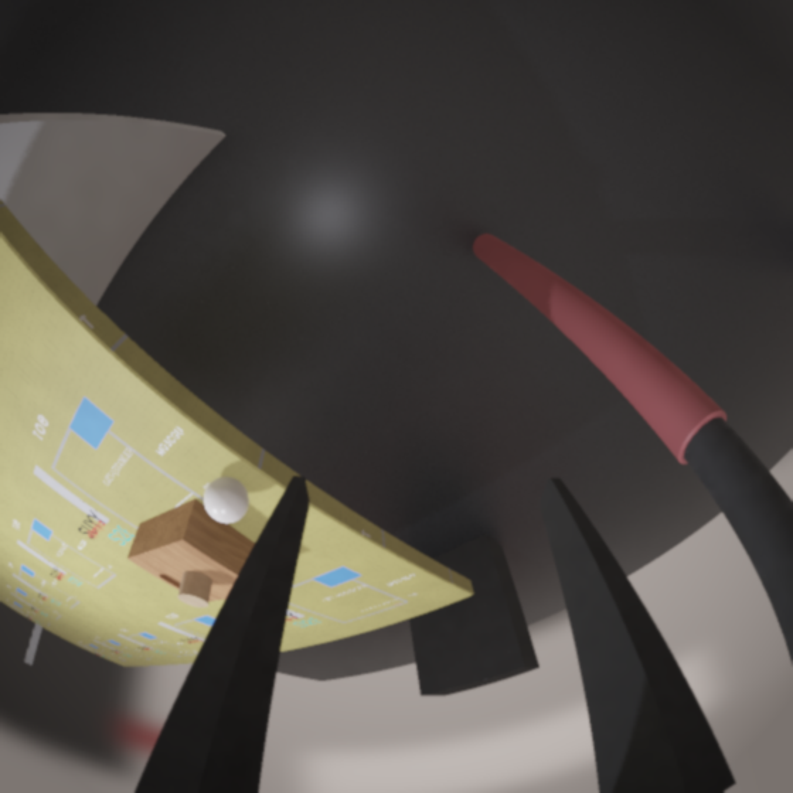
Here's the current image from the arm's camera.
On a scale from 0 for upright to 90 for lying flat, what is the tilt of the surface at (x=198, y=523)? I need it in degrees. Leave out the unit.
0
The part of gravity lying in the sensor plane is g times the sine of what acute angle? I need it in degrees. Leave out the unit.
36
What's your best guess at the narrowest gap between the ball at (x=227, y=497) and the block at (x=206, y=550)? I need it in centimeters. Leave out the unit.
3
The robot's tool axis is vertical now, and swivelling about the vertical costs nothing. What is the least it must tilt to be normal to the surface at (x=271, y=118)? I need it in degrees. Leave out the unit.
0
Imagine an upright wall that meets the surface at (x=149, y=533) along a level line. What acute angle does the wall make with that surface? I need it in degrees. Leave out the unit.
0
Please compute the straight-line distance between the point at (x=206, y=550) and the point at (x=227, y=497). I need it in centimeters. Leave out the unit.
8
